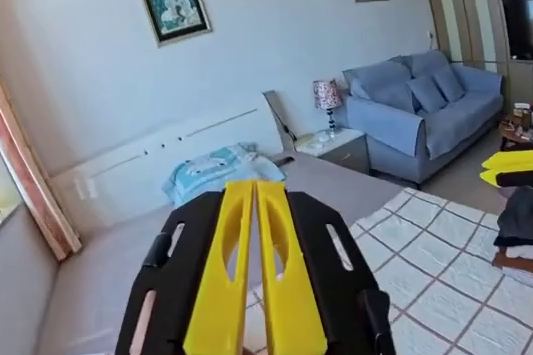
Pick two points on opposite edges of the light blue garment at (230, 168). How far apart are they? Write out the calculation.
True span: about 74.9 cm
Edges: (162, 185), (268, 160)
Apparent span = sqrt((268 - 162)^2 + (185 - 160)^2) = 109 px
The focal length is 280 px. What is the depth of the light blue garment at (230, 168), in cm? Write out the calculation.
Distance from the camera = focal length * true span / apparent span = 280 * 74.9 / 109 = 192.4 cm
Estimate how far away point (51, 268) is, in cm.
142.8
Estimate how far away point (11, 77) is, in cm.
139.1
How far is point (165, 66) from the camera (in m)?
1.791
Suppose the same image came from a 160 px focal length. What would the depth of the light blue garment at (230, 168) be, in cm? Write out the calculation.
Distance from the camera = focal length * true span / apparent span = 160 * 74.9 / 109 = 109.9 cm
